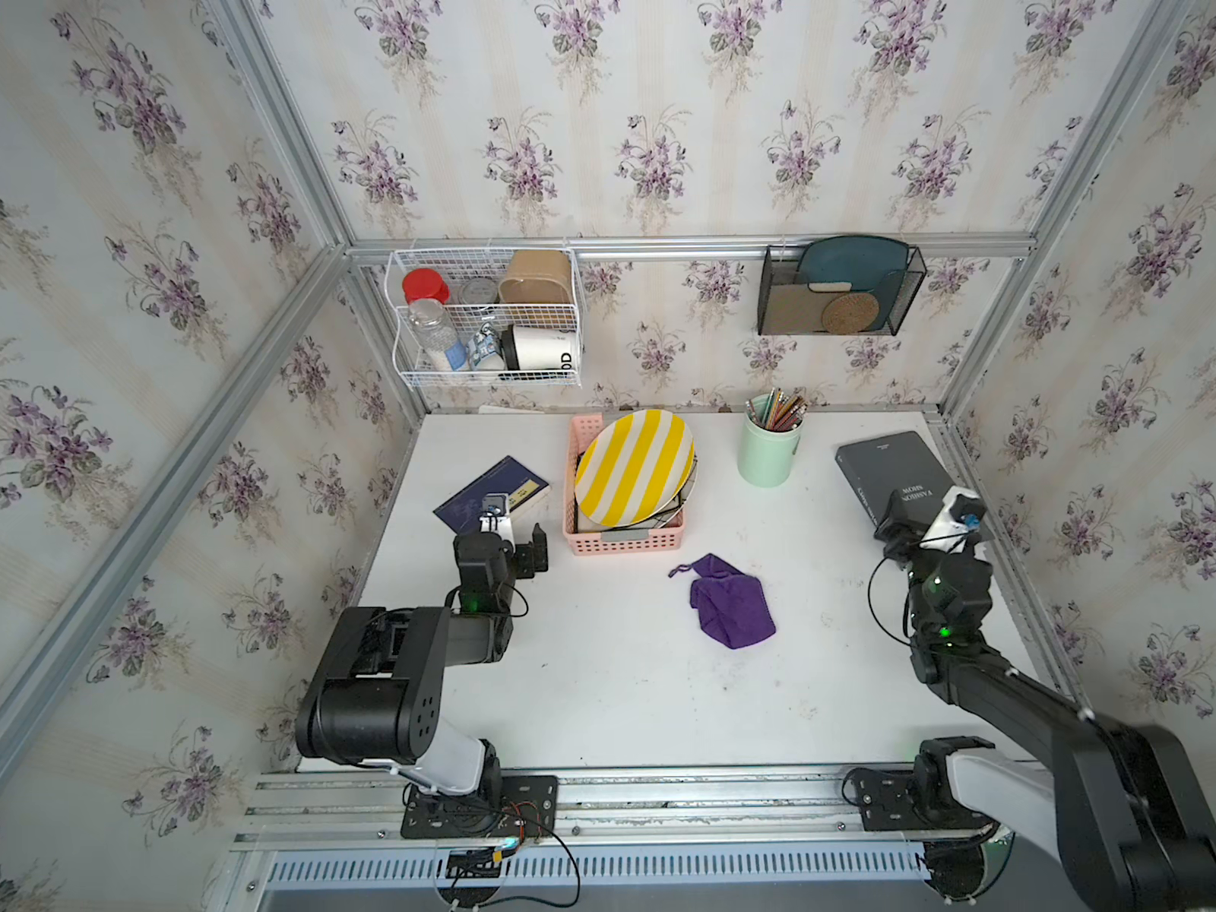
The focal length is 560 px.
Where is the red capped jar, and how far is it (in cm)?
(417, 284), 93.3 cm
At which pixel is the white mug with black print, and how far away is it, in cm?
(522, 346), 93.9 cm
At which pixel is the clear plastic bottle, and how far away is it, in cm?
(432, 330), 87.6 cm
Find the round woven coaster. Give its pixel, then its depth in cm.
(844, 313), 99.1 cm
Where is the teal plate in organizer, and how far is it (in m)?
(832, 264), 0.939 m
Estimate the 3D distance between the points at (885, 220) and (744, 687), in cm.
81.5
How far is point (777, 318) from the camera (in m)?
1.00
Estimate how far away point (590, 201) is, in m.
0.94
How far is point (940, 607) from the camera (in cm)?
66.2
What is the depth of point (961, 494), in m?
0.70
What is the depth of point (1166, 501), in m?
0.75
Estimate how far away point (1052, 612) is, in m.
0.97
